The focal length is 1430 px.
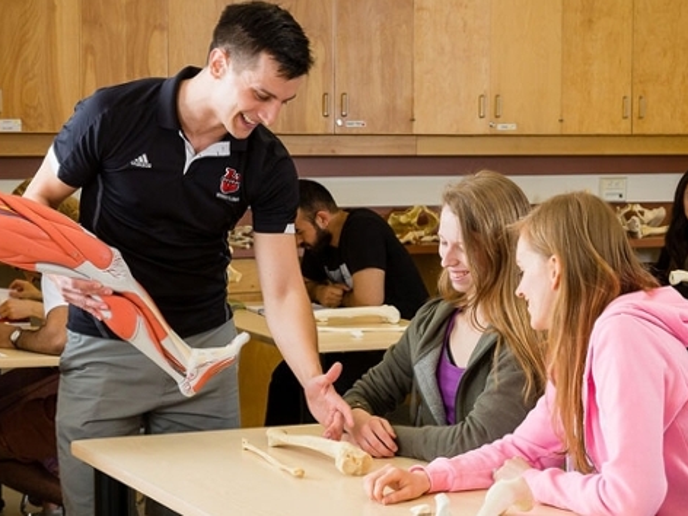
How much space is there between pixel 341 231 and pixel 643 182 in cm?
285

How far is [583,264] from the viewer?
90.0 inches

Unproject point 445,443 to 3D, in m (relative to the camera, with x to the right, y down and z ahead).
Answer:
(0.19, 0.35, 2.69)

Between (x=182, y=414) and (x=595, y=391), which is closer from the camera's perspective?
(x=595, y=391)

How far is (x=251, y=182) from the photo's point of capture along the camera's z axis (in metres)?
2.97

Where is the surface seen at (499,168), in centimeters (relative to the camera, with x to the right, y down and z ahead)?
(80, -46, 732)

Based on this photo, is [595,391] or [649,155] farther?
[649,155]

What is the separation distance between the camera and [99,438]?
9.57ft

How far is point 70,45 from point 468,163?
7.24ft

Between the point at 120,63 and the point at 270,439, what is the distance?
374 centimetres

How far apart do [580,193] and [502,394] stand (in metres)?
0.52

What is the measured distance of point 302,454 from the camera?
8.79ft

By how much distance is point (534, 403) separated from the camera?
274cm

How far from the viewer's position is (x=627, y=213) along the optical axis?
733 centimetres

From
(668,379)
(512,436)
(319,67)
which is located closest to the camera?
(668,379)

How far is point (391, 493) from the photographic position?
2302mm

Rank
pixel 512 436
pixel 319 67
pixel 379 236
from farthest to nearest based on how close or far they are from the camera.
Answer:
1. pixel 319 67
2. pixel 379 236
3. pixel 512 436

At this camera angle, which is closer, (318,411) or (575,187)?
(318,411)

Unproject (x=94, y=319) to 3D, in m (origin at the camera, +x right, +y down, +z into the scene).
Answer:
(-0.51, 0.13, 2.93)

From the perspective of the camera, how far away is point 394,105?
6712mm

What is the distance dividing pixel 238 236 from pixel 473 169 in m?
1.54

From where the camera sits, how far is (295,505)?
7.47ft

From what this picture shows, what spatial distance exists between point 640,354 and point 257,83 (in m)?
0.94
